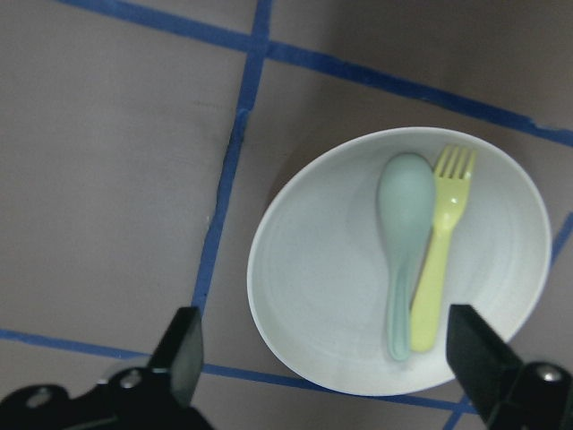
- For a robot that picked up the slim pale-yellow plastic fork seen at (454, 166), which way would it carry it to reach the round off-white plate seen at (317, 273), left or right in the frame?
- Left.
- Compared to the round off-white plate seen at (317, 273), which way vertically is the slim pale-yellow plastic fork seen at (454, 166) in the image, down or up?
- Up.
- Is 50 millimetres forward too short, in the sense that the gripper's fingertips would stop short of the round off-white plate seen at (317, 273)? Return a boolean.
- True
